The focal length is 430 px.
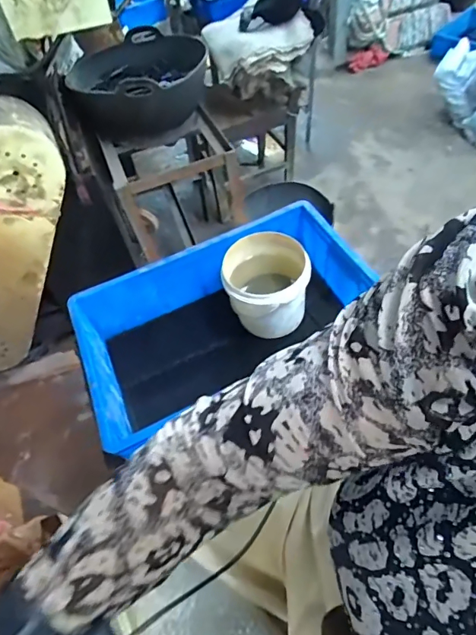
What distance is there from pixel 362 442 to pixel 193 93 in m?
1.484

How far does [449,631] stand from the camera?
219mm

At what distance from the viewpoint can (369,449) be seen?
22.1cm

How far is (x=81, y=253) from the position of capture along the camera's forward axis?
1.405 metres

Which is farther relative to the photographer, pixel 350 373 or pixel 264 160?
pixel 264 160

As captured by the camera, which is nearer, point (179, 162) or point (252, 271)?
point (252, 271)

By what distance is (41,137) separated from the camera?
101.4cm

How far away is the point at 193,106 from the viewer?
5.114 ft

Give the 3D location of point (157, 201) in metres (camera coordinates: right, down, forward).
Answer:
(-0.361, -0.516, 1.939)

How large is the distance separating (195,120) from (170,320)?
2.883 ft

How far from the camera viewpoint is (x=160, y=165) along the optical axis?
8.380ft

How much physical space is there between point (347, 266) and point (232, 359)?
0.292m

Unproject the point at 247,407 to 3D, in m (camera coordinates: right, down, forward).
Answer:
(0.006, 0.053, 0.257)

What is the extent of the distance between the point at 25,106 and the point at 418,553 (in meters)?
1.178

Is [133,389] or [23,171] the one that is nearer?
[133,389]

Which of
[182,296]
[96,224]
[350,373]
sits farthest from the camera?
[96,224]

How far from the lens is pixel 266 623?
581mm

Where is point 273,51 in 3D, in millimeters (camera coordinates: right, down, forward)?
(132, -994, 1622)

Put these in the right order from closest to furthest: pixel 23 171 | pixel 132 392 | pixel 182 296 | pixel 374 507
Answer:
pixel 374 507 < pixel 132 392 < pixel 182 296 < pixel 23 171

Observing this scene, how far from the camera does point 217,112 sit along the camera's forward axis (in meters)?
2.234

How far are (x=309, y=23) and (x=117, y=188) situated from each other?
110.3cm

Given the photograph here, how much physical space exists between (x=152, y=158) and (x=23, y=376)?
1453mm

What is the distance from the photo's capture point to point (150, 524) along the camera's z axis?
0.925 ft
